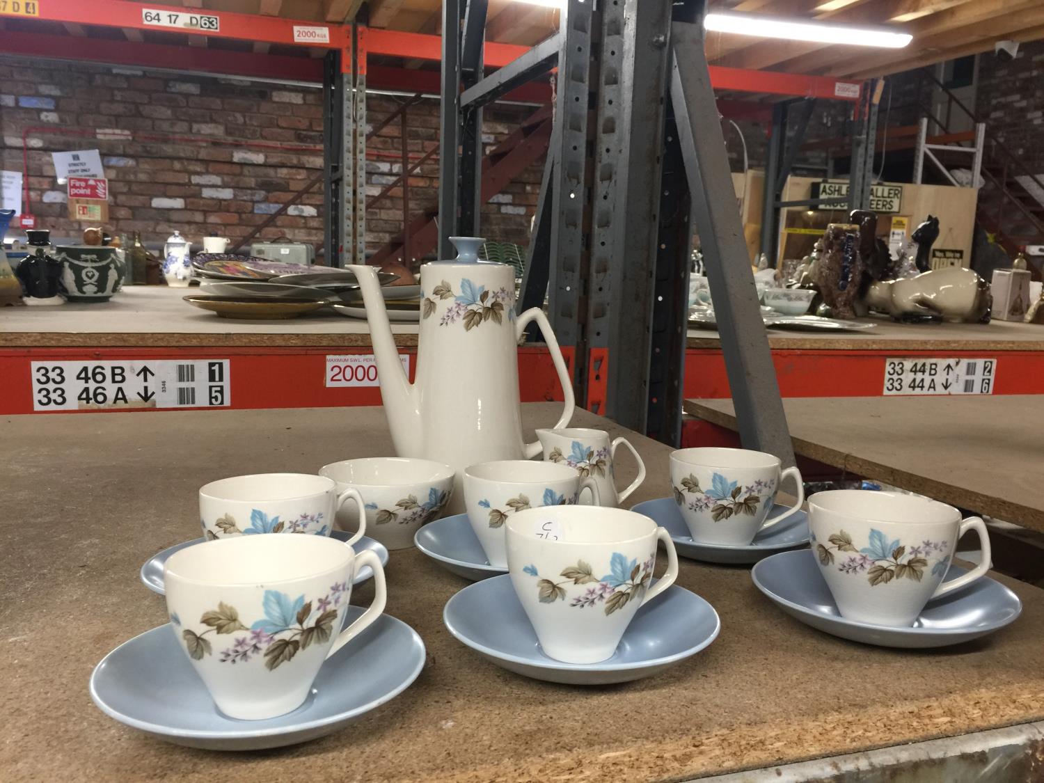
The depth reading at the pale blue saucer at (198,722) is sixty centimetres.
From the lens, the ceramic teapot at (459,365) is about eighty-nine centimetres away.
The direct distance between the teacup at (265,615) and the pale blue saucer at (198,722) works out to six centimetres.
